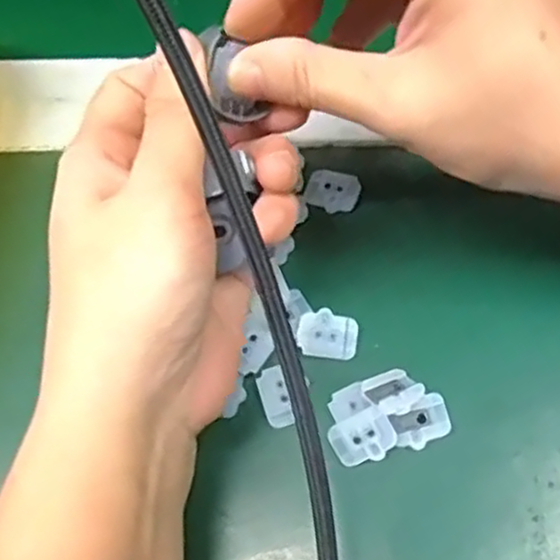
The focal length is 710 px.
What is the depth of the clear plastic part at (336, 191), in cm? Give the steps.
Edge pixels: (304, 191), (361, 191)
Physical size ≈ 2.3 cm
Apparent size = 361 − 304 = 57 px
Distance from the camera = focal length × physical size / apparent size = 710 × 2.3 / 57 = 28.6 cm
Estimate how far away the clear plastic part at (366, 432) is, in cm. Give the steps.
Edge pixels: (335, 454), (391, 424)
Physical size ≈ 2.2 cm
Apparent size = √((391 − 335)² + (454 − 424)²) = 64 px
Distance from the camera = focal length × physical size / apparent size = 710 × 2.2 / 64 = 24.4 cm
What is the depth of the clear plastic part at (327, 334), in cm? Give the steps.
Edge pixels: (295, 334), (358, 334)
Physical size ≈ 2.3 cm
Apparent size = 358 − 295 = 63 px
Distance from the camera = focal length × physical size / apparent size = 710 × 2.3 / 63 = 25.9 cm
